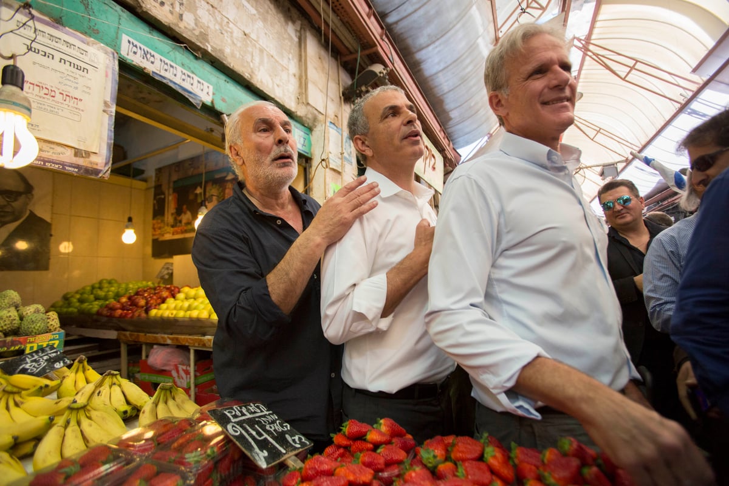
[INFO] the man wearing sunglasses at (x=630, y=293)/the banana bunch at (x=78, y=429) closer to camera: the banana bunch
[INFO] closer to camera (the price tag at (x=260, y=433) vs the yellow banana at (x=43, y=405)): the price tag
